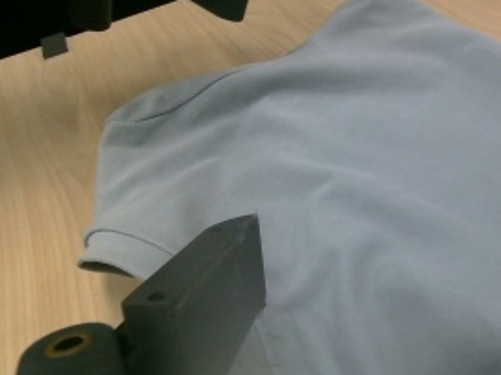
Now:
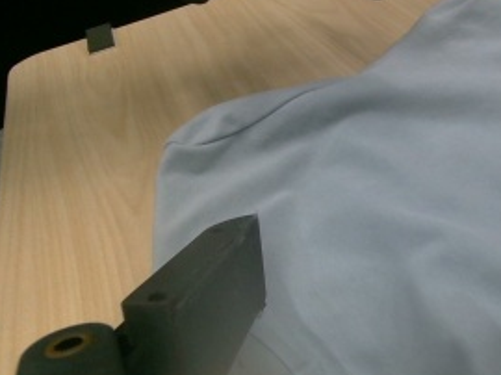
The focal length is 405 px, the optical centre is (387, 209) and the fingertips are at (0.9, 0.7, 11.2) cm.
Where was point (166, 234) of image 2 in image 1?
[105, 194]
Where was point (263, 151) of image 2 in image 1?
[194, 126]
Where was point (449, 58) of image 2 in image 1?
[359, 43]
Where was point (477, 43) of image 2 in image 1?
[382, 30]
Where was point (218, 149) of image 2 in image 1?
[153, 125]
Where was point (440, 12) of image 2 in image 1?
[350, 5]
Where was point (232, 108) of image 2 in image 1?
[165, 90]
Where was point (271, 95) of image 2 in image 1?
[199, 78]
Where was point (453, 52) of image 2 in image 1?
[362, 38]
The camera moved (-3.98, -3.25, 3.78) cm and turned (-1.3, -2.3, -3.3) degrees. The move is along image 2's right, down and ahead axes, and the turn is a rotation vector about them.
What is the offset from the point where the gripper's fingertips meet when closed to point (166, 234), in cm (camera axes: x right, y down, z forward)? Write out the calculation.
Same point in image 1: (105, 194)
Lens distortion: small
Without the rotation = (105, 194) rotated by (1.3, 2.3, 3.3) degrees = (130, 170)
Shift in y = 170 − 234 = -64 px
Pixels from centre = 170 − 209 = -39 px
Depth = (focal length × move down − pixels from centre × move ahead) / shift = (405 × (-3.25) − (-39) × 3.78) / (-64) = (-1316.25 − (-147.42)) / (-64) = -1168.83 / (-64) = 18.3 cm
Right of the camera = (x − centre x) × depth / focal length = (166 − 387) × 18.3 / 405 = -10.0 cm
Down from the camera = (y − centre y) × depth / focal length = (234 − 209) × 18.3 / 405 = 1.1 cm
From the fingertips = (right, down, depth) − fingertips = (-10.0, 1.1, 18.3) − (0.9, 0.7, 11.2) = (-10.9, 0.4, 7.1) cm
Between the fingers? no
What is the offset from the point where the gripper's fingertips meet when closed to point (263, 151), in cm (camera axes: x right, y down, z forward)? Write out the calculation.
Same point in image 1: (194, 126)
Lens distortion: small
Without the rotation = (194, 126) rotated by (1.3, 2.3, 3.3) degrees = (218, 108)
Shift in x = 218 − 263 = -45 px
Pixels from centre = 218 − 387 = -169 px
Depth = (focal length × move right − pixels from centre × move ahead) / shift = (405 × (-3.98) − (-169) × 3.78) / (-45) = (-1611.9 − (-638.82)) / (-45) = -973.08 / (-45) = 21.6 cm
Right of the camera = (x − centre x) × depth / focal length = (263 − 387) × 21.6 / 405 = -6.6 cm
Down from the camera = (y − centre y) × depth / focal length = (151 − 209) × 21.6 / 405 = -3.1 cm
From the fingertips = (right, down, depth) − fingertips = (-6.6, -3.1, 21.6) − (0.9, 0.7, 11.2) = (-7.5, -3.8, 10.4) cm
Between the fingers? no
